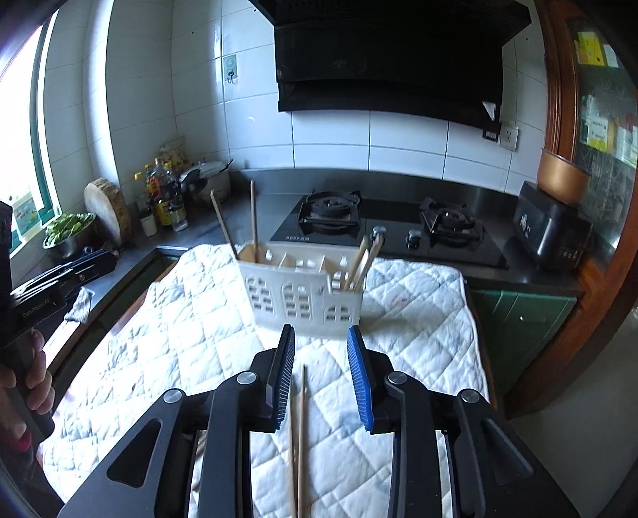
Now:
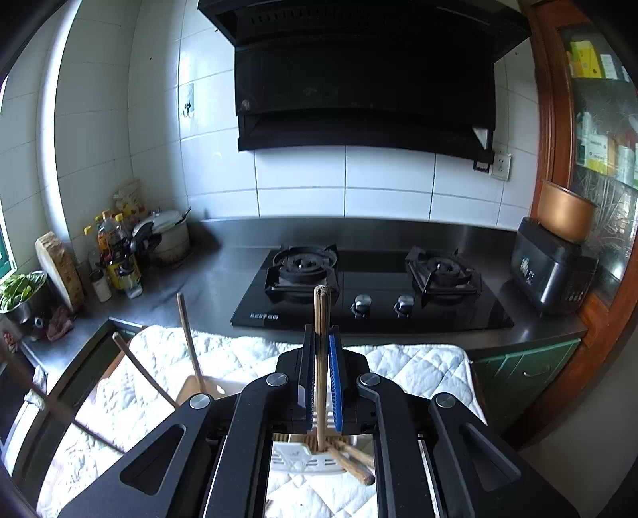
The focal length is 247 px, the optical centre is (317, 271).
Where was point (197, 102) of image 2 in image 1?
[240, 70]
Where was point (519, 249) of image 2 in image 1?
[520, 208]
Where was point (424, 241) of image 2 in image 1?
[437, 196]
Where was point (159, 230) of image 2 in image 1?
[205, 175]
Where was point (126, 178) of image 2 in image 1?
[171, 135]
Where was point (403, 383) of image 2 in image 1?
[407, 284]
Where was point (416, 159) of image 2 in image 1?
[431, 125]
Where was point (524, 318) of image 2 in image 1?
[521, 268]
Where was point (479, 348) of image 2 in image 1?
[475, 276]
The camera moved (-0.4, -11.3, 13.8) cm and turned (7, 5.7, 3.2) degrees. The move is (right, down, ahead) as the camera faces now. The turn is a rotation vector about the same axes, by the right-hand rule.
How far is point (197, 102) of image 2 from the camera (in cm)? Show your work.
In image 1: (240, 70)
Lens distortion: too large to triangulate
Depth by eye ≈ 70.0 cm
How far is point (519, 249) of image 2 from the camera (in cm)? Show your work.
In image 1: (520, 208)
Lens distortion: too large to triangulate
Depth by eye ≈ 59.6 cm
